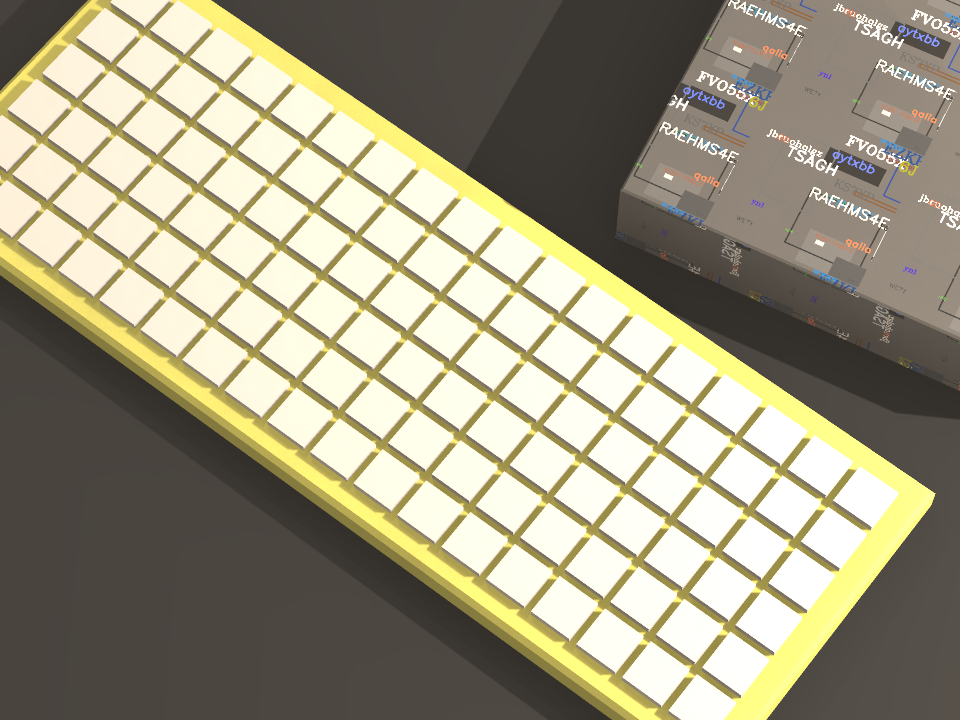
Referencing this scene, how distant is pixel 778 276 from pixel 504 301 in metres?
0.096

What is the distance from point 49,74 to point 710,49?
239 millimetres

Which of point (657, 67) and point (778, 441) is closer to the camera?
point (778, 441)

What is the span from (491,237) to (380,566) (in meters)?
0.126

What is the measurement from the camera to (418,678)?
1058 mm

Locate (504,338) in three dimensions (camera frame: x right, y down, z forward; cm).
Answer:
(0.9, -0.8, 109.7)

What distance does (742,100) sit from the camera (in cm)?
111.1

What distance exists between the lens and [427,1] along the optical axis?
1172mm

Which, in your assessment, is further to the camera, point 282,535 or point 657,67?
point 657,67

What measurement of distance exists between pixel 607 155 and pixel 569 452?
0.126 m

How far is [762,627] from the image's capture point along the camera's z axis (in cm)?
104.9

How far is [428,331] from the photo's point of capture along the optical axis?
1.095 m

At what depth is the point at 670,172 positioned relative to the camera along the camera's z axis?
1099 millimetres

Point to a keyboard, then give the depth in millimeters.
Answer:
[436,366], 1089 millimeters

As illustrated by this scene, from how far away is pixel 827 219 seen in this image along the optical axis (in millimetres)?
1091

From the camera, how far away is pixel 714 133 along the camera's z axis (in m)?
1.106

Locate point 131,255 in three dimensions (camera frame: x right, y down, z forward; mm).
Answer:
(-123, -37, 1109)
